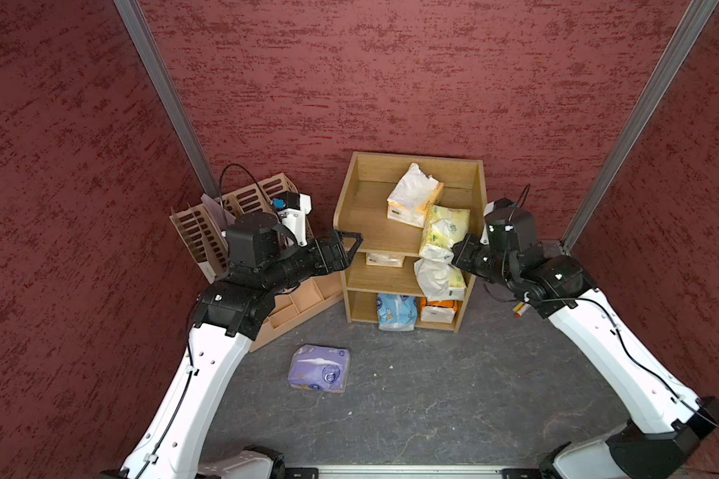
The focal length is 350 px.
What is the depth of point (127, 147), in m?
0.76
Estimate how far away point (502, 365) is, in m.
0.94
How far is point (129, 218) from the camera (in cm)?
76.3
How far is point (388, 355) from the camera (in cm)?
95.9
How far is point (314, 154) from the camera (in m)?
1.01
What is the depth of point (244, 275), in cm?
48.6
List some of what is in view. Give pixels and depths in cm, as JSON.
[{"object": "purple tissue pack", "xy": [323, 368], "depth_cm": 86.3}, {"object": "small beige tissue box", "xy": [373, 260], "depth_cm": 91.8}, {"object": "wooden slotted desk organizer", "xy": [288, 304], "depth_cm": 98.2}, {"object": "blue tissue pack", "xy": [395, 312], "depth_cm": 96.9}, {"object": "lavender paper folder", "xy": [222, 218], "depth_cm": 95.0}]
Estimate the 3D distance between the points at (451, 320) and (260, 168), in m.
0.72
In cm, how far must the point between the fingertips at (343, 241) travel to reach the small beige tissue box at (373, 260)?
26.1
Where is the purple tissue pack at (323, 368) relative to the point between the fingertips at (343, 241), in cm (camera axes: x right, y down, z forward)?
-7.5, 29.6, 20.0
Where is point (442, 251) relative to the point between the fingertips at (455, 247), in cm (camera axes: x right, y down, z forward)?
-2.8, 0.7, -0.2
